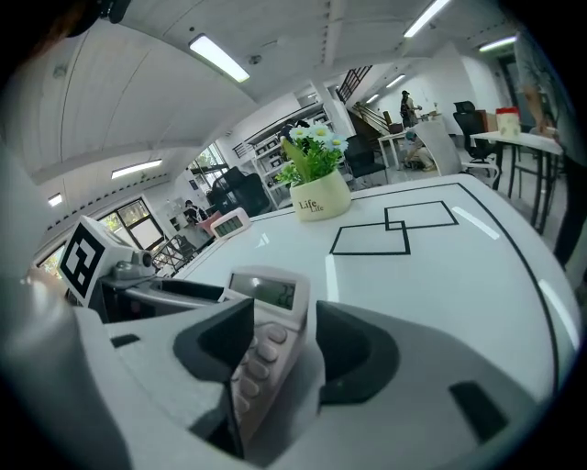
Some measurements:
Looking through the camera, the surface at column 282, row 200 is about 3729 mm away.
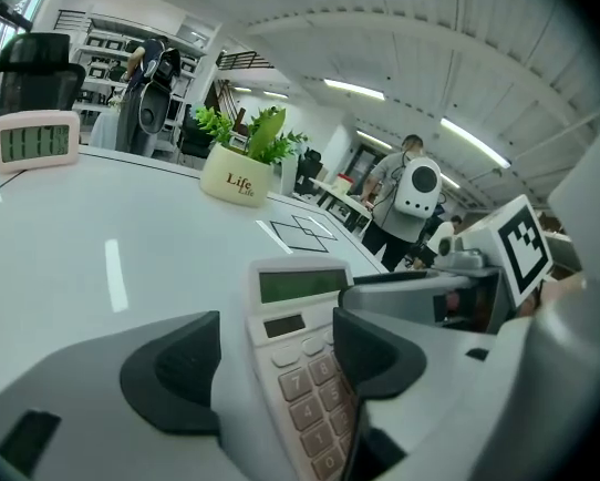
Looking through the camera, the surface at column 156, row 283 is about 98 mm away.
